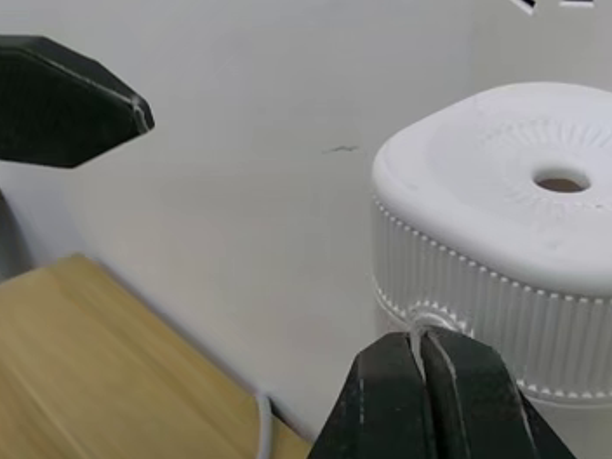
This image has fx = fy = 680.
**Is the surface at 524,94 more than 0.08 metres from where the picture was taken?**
yep

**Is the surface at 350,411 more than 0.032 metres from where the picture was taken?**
yep

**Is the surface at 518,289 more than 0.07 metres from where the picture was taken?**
yep

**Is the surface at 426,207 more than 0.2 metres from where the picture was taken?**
nope

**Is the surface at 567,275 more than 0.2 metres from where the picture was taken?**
nope

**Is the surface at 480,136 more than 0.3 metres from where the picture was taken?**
nope

